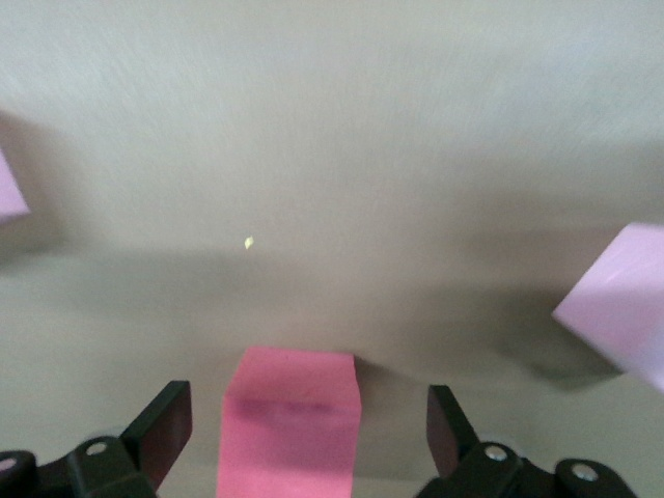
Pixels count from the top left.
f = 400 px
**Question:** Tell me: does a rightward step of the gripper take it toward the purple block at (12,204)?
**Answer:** nope

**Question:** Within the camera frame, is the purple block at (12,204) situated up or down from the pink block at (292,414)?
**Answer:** up

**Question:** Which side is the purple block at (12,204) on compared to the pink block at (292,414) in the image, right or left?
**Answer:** left

